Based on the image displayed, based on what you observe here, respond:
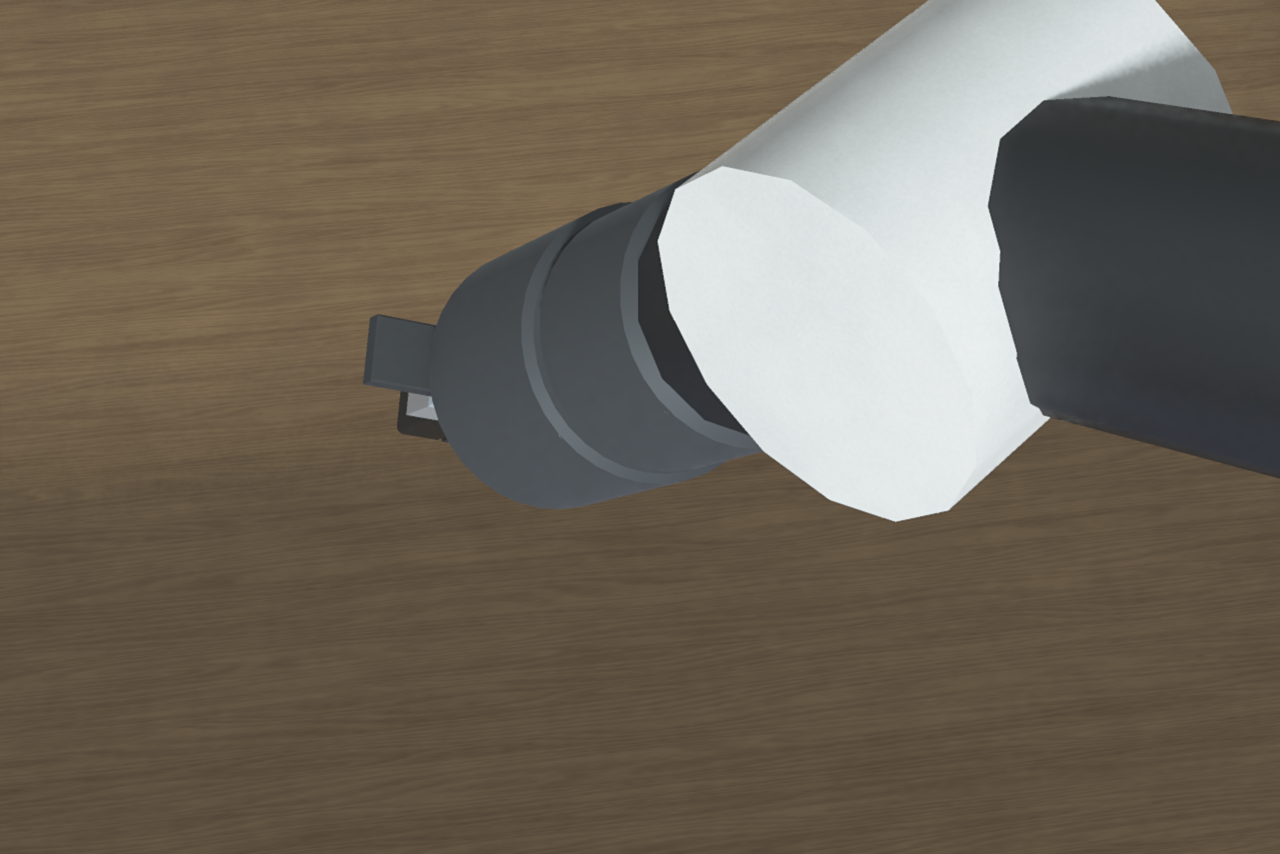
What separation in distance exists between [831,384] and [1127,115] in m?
0.07

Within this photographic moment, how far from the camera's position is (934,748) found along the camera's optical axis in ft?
5.93

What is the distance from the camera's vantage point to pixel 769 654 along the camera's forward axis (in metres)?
1.86

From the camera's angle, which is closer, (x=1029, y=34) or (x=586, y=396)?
(x=1029, y=34)

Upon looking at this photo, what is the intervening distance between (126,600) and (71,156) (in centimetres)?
49.7

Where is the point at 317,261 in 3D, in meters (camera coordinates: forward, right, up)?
(2.110, -0.278, 0.143)

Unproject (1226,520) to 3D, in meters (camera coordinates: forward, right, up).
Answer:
(1.946, 0.466, -0.074)

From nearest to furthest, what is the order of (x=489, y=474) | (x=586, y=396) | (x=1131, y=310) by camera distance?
(x=1131, y=310)
(x=586, y=396)
(x=489, y=474)

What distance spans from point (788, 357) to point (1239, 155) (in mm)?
87

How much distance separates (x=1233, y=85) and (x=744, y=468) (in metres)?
0.66

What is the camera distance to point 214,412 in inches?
78.76

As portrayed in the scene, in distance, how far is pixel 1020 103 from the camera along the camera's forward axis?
402 millimetres

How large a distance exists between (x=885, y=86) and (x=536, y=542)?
1.53 m

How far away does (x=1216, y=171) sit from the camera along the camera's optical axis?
1.211 feet

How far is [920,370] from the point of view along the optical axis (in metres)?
0.39

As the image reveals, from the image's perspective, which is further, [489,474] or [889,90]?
[489,474]

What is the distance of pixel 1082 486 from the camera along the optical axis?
1.97 metres

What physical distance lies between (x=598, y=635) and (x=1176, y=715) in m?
0.44

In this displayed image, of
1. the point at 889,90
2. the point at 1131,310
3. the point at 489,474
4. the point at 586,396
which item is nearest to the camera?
the point at 1131,310

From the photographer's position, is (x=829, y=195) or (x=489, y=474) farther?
(x=489, y=474)

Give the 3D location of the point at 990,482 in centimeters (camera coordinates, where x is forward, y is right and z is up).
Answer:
(196.7, 28.2, -4.5)

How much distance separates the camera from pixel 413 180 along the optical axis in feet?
7.13

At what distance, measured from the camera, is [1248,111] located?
7.373 feet
